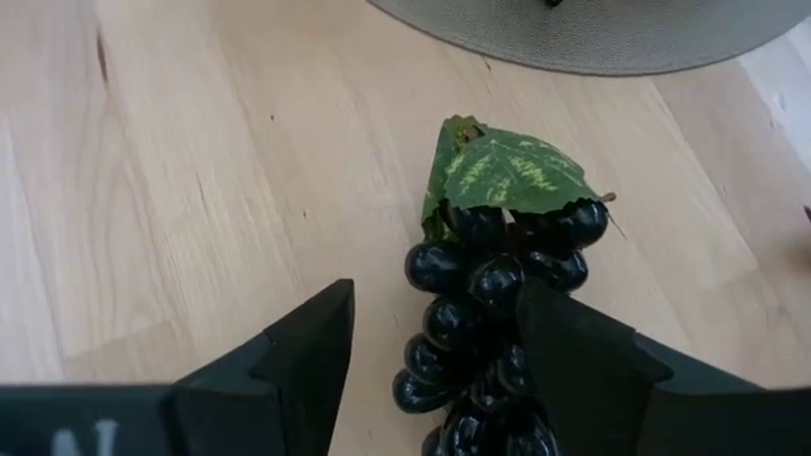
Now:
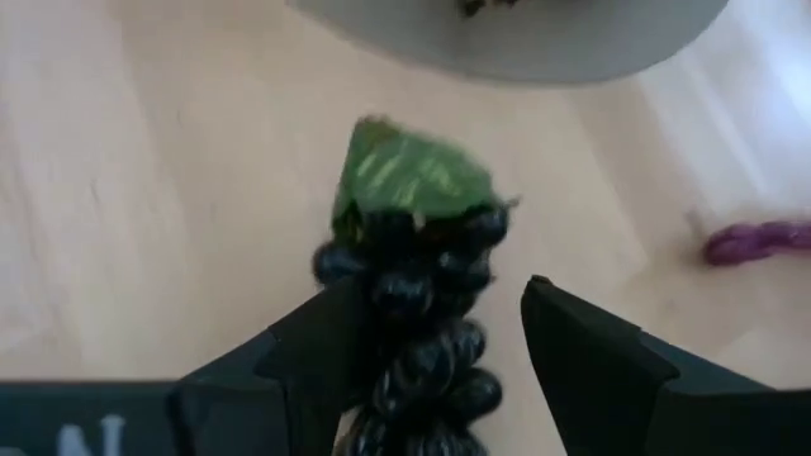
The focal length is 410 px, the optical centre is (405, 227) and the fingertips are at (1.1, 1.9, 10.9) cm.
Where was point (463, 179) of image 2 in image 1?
[558, 175]
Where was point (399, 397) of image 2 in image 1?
[500, 392]
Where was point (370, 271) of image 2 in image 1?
[463, 270]
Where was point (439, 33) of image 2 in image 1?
[521, 26]
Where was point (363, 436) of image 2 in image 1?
[457, 432]
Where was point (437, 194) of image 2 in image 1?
[532, 190]
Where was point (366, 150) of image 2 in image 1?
[455, 148]
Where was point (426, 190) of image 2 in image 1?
[520, 187]
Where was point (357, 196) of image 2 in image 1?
[449, 195]
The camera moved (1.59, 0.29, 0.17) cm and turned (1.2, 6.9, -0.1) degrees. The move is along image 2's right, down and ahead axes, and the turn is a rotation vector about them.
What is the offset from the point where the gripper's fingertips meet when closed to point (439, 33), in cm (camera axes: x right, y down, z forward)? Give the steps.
Same point in image 1: (521, 26)
Lens distortion: small
With the camera's turn undone = (521, 26) rotated by (-1.2, -6.9, 0.1) degrees = (469, 42)
Parallax in x = 469 - 439 = 30 px
Pixels from centre = 469 - 405 = 64 px
Depth = (focal length * move right - pixels from centre * move ahead) / parallax = (410 * 1.59 - 64 * 0.17) / 30 = (651.9 - 10.88) / 30 = 641.02 / 30 = 21.4 cm
Right of the camera = (x - centre x) * depth / focal length = (439 - 405) * 21.4 / 410 = 1.8 cm
Down from the camera = (y - centre y) * depth / focal length = (33 - 227) * 21.4 / 410 = -10.1 cm
Offset = (right, down, depth) - fingertips = (1.8, -10.1, 21.4) - (1.1, 1.9, 10.9) = (0.7, -12.0, 10.5) cm
Would closing now pinch that exact spot? no
